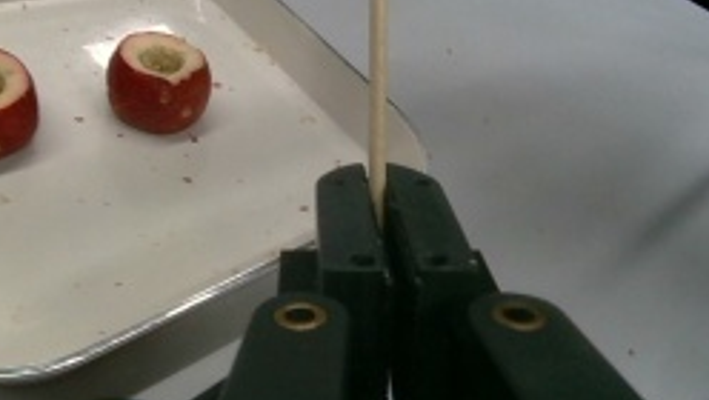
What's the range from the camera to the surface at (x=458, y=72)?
270 mm.
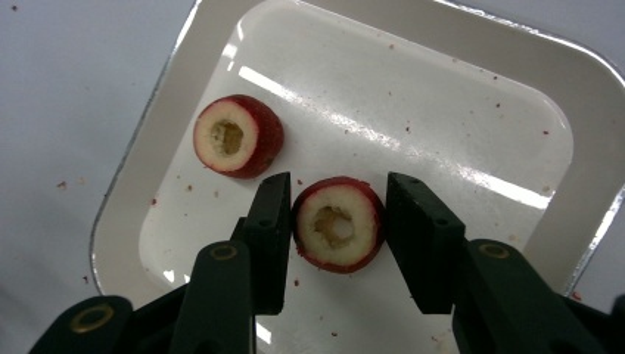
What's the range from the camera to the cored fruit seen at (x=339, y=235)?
89 mm.
